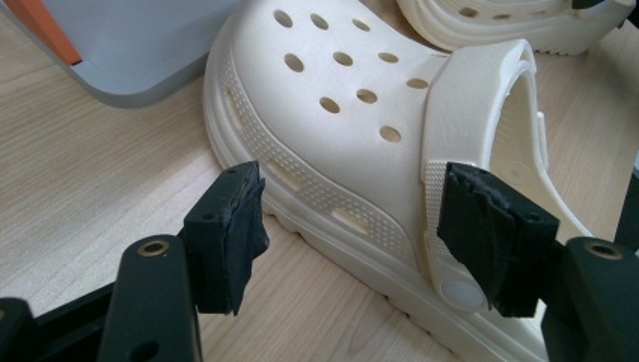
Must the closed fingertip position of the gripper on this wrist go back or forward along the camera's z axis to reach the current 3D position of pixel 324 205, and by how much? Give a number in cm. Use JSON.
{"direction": "forward", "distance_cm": 2.3}

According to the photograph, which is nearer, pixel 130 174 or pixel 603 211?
pixel 130 174

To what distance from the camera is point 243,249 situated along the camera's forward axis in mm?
85

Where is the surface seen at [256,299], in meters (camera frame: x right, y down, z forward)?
(-0.030, 0.057, 0.158)

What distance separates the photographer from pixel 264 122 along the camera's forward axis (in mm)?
137

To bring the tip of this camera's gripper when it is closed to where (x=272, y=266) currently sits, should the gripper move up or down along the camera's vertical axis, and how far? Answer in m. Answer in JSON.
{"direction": "down", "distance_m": 0.036}

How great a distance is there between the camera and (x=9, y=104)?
15.5cm

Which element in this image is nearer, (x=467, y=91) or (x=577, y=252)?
(x=577, y=252)

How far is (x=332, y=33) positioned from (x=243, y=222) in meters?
0.106

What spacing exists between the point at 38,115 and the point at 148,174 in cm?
5.8

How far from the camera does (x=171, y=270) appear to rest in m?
0.062

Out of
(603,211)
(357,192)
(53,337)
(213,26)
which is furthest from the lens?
(603,211)

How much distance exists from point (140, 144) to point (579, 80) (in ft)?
1.300

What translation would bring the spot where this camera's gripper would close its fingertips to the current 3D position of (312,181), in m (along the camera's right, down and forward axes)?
(-0.012, -0.007, 0.015)

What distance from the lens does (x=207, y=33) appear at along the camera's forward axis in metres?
0.195

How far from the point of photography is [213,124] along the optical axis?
0.534ft

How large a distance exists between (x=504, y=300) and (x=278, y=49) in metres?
0.115

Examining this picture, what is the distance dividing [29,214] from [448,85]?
178mm

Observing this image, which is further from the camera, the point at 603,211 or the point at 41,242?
the point at 603,211

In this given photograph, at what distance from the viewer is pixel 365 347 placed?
16.6 centimetres

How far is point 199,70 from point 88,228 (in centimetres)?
10.2

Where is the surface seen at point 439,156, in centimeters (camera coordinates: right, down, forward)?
(3.6, -0.8, 9.9)

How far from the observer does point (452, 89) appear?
0.105 meters

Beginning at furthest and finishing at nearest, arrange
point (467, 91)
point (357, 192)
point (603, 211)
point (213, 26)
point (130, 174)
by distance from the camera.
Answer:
point (603, 211) > point (213, 26) > point (130, 174) > point (357, 192) > point (467, 91)

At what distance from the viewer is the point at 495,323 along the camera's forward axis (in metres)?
0.133

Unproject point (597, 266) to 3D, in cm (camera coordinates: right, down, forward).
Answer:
(5.3, 1.6, 6.2)

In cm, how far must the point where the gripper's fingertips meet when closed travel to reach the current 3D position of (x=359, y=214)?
2.6
